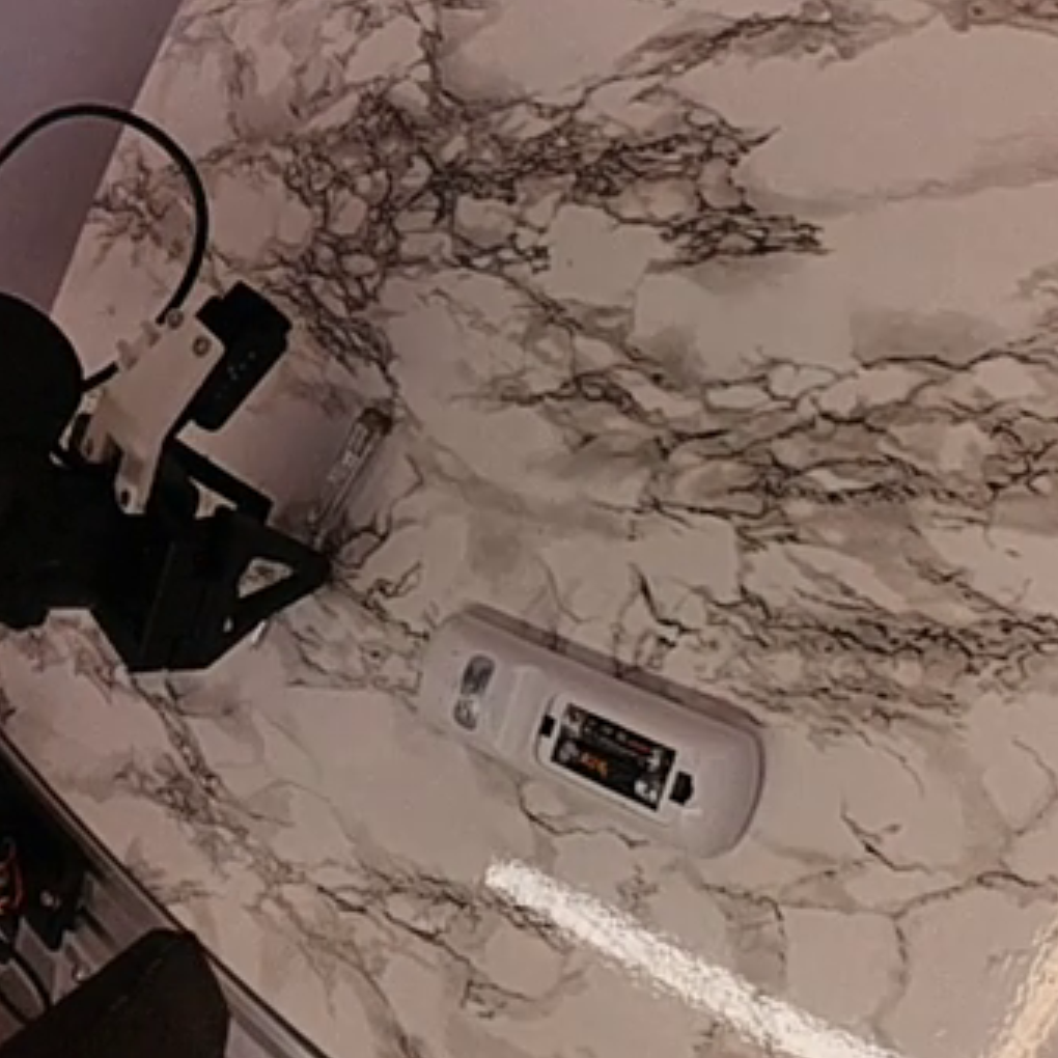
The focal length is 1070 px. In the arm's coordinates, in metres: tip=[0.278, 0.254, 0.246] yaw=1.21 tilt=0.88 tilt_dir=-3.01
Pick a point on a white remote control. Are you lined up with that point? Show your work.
White remote control: pixel (645, 757)
Going straight down, the gripper lands at: (1051, 817)
Gap right in the image ≈ -0.128 m
Gap up in the image ≈ 0.022 m
Image right, in the arm's axes = (cos(yaw), sin(yaw)) = (cos(1.21), sin(1.21)) = (0.353, 0.936)
Image up, in the arm's axes = (-sin(yaw), cos(yaw)) = (-0.936, 0.353)
Move = gap right * image right + gap up * image up = -0.128 * (0.353, 0.936) + 0.022 * (-0.936, 0.353) = (-0.066, -0.112) m
Goal = tip + move = (0.278, 0.254) + (-0.066, -0.112) = (0.212, 0.142) m
Distance to move = sqrt((-0.066)^2 + (-0.112)^2) = 0.130 m
Lined up (within 0.02 m)? 0.130 >= 0.02, so no
